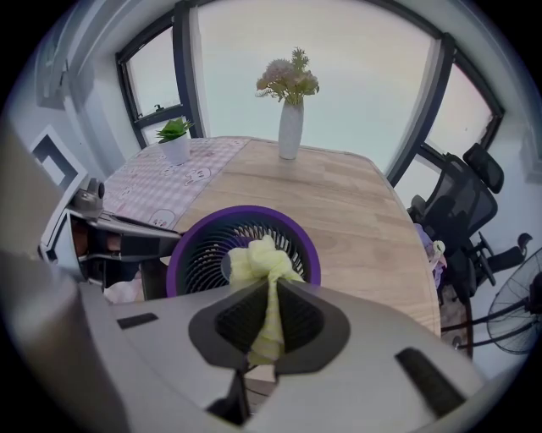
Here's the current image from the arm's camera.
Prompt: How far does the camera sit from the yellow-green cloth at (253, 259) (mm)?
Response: 117 mm.

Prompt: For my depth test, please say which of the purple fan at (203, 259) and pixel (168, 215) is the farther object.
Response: Pixel (168, 215) is farther.

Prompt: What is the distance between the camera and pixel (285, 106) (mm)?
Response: That's 302 mm.

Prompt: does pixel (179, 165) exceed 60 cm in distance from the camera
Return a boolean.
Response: False

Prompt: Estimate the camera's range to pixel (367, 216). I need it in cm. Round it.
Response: Roughly 27 cm.

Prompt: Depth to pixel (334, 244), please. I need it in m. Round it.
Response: I'd say 0.22 m.

